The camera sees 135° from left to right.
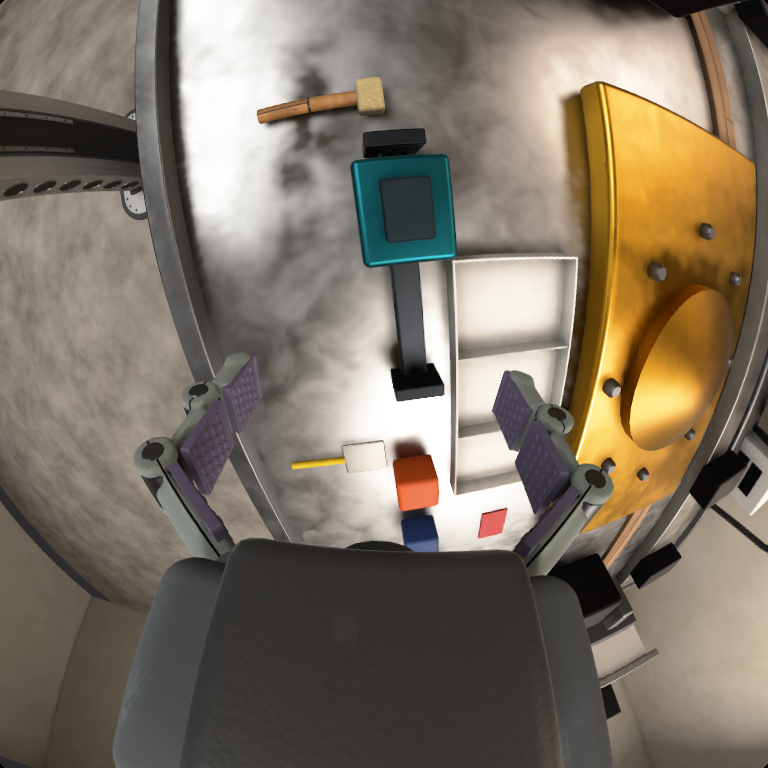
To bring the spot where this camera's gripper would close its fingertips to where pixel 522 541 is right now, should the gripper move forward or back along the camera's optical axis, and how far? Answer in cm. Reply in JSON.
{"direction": "back", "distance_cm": 7.3}

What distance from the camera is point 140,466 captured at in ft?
0.239

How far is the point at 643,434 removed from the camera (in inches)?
14.72

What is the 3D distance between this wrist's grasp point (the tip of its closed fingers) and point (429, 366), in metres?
0.234

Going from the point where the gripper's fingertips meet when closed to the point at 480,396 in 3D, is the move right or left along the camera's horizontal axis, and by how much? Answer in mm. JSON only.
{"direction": "right", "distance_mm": 125}

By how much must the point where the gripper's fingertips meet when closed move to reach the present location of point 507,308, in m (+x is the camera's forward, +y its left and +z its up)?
(0.207, -0.143, 0.085)

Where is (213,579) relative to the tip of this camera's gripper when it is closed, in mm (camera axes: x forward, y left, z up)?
(-99, 26, -33)

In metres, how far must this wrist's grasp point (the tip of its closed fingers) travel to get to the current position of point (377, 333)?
0.220

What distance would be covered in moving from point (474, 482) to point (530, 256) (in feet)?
1.087

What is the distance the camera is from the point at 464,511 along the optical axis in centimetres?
51.8

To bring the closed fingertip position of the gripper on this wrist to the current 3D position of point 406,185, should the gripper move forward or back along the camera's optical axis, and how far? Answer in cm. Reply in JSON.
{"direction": "forward", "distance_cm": 7.3}

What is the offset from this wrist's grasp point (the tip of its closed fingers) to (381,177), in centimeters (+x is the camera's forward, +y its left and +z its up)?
(7.6, 0.0, 15.8)

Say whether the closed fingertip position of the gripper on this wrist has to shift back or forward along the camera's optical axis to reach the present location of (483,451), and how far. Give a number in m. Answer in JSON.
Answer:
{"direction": "forward", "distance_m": 0.308}

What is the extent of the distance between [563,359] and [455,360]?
149 mm

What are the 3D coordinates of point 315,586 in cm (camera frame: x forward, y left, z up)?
(2.5, 0.6, -1.8)

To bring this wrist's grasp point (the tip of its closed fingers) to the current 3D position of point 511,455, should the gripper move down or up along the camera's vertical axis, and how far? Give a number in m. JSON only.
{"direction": "down", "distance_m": 0.109}

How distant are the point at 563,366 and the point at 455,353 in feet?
0.499

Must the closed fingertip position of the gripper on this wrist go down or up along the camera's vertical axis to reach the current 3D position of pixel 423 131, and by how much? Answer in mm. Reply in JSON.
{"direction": "up", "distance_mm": 208}

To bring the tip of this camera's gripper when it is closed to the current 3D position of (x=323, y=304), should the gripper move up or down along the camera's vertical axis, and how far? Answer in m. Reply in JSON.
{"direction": "up", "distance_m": 0.083}

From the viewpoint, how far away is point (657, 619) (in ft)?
4.838
